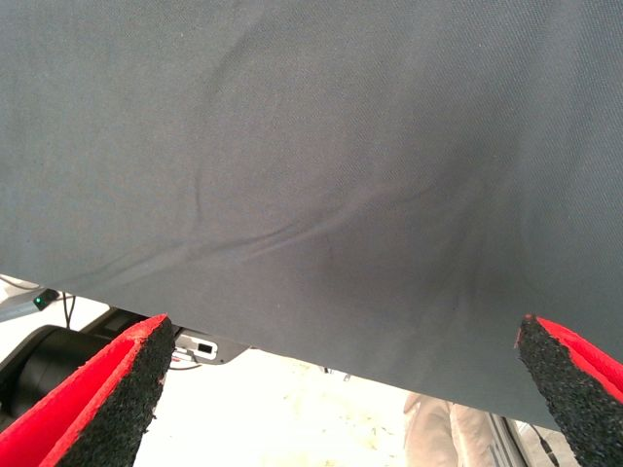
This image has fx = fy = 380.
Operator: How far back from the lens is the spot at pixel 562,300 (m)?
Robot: 0.211 m
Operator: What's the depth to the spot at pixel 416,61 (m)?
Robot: 0.166 m
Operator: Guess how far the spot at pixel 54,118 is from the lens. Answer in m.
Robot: 0.189 m
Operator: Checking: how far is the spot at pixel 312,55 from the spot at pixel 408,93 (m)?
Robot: 0.047 m
